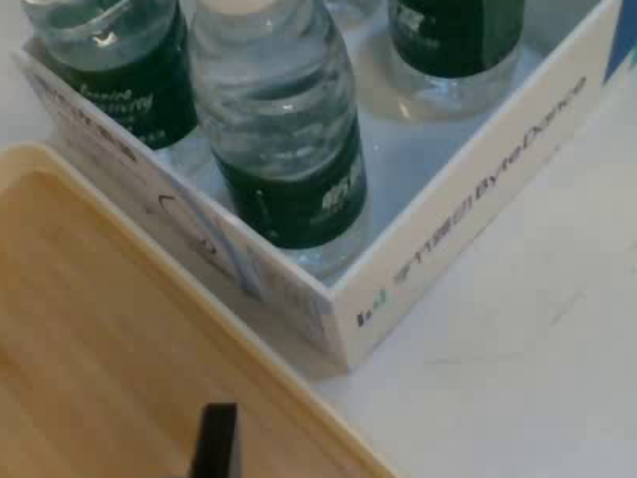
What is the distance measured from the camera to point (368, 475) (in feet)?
1.287

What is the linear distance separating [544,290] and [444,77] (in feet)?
0.347

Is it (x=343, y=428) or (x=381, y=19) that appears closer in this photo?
(x=343, y=428)

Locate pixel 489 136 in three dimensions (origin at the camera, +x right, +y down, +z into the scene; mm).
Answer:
(66, -40, 375)

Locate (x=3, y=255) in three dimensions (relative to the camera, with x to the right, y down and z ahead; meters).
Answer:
(-0.155, 0.008, 0.465)

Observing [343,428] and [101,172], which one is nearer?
[343,428]

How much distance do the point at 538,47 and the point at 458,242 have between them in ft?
0.388

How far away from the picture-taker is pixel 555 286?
42.2 centimetres

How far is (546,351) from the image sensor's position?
1.342 feet

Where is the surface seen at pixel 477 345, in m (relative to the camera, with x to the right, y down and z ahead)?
(0.069, 0.046, 0.414)

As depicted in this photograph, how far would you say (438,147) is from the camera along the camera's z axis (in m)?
0.462

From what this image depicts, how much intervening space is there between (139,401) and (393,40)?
20.2cm

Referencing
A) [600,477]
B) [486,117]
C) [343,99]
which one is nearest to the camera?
[343,99]

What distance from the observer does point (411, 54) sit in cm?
43.4

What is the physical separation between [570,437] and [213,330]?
0.160 meters

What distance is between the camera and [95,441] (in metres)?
0.414

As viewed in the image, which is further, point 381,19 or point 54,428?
point 381,19

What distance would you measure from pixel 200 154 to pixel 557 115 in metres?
0.167

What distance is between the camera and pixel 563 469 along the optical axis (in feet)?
1.263

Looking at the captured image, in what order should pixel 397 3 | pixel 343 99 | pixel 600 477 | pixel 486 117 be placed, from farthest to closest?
1. pixel 486 117
2. pixel 397 3
3. pixel 600 477
4. pixel 343 99

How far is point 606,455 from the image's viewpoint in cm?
38.6

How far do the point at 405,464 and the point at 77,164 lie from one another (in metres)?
0.228

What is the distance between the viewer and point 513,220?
44.1cm
